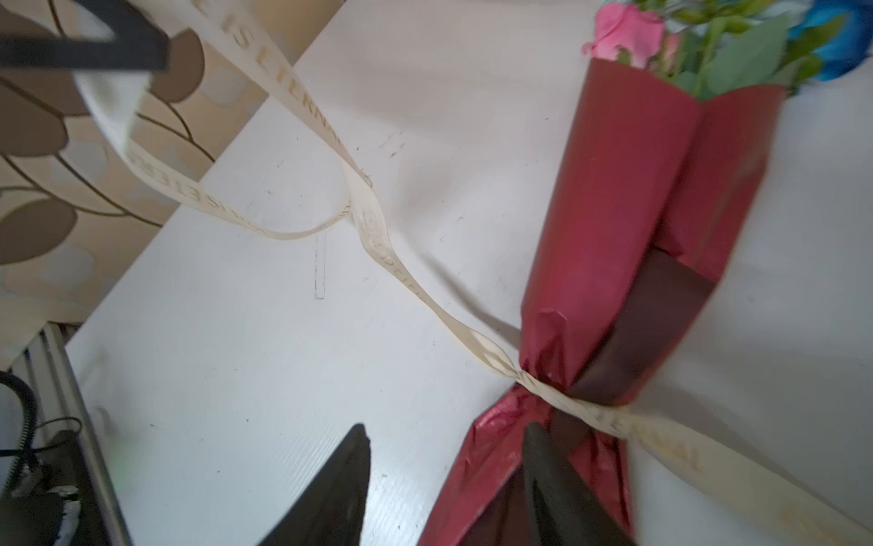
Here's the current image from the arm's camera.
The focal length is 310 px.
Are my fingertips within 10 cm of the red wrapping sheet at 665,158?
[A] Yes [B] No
[B]
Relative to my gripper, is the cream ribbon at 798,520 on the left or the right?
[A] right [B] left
[A]
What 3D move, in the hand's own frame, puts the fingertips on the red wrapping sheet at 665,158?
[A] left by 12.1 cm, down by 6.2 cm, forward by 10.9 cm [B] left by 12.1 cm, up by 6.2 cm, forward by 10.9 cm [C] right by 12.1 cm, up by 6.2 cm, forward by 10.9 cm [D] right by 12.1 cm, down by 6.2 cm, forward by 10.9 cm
[C]
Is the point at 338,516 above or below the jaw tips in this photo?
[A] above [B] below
[B]
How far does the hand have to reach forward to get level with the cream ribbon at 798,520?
1.7 cm
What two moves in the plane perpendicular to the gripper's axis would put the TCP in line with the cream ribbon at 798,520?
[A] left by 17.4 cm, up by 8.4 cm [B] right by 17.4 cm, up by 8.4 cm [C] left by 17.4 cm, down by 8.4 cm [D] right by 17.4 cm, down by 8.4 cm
[D]
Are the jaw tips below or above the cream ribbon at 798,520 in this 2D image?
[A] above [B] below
[A]
